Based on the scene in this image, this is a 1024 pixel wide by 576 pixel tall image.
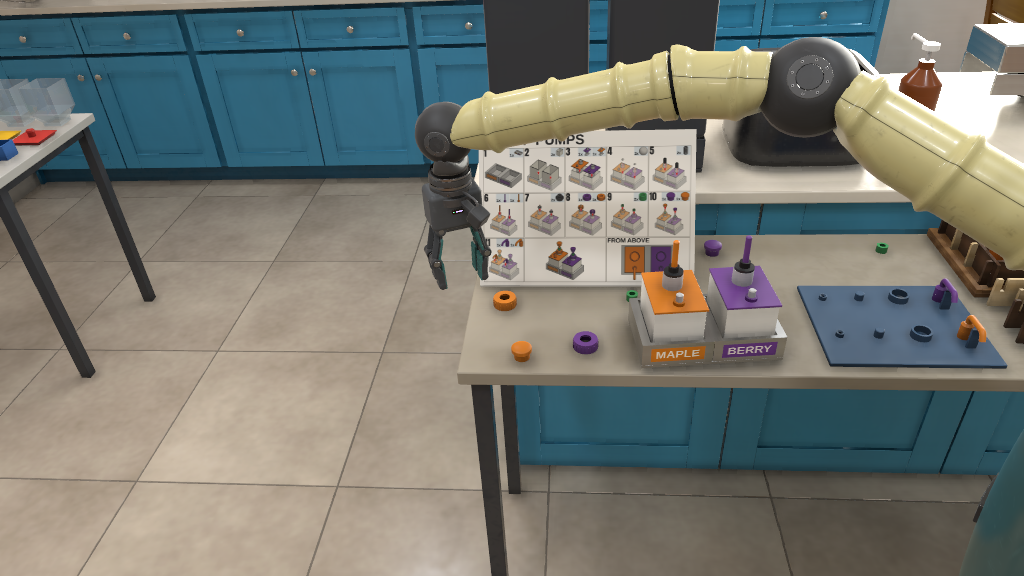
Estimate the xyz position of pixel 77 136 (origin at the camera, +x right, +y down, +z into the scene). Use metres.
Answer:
(-1.466, -0.511, 2.484)

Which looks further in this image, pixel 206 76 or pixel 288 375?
pixel 206 76

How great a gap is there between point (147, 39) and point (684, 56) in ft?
10.50

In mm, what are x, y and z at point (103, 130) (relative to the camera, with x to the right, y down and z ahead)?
(-2009, -774, 3619)

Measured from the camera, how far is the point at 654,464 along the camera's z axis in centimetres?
208.9

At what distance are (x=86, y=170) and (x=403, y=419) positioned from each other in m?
2.63

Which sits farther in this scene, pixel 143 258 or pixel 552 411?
pixel 143 258

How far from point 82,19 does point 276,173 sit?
105.9 centimetres

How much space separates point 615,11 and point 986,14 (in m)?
2.75

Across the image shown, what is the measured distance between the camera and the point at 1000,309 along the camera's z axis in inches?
52.51

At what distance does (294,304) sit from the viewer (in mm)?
2853

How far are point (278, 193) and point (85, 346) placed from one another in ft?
4.07

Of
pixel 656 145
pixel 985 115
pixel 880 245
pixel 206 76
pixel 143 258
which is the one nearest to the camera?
pixel 656 145

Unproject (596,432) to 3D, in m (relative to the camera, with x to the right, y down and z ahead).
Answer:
(0.235, 0.402, 2.046)

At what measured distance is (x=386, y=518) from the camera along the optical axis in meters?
2.00

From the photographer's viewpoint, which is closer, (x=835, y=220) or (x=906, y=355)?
(x=906, y=355)

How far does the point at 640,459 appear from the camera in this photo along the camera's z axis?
6.830 feet

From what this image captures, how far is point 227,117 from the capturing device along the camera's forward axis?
353.2 cm

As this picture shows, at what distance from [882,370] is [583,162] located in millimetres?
644

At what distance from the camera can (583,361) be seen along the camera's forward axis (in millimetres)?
1271

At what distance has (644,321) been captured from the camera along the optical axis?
1273 millimetres

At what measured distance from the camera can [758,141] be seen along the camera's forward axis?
159.0 centimetres

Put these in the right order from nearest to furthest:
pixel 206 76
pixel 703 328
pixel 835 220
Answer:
pixel 703 328, pixel 835 220, pixel 206 76
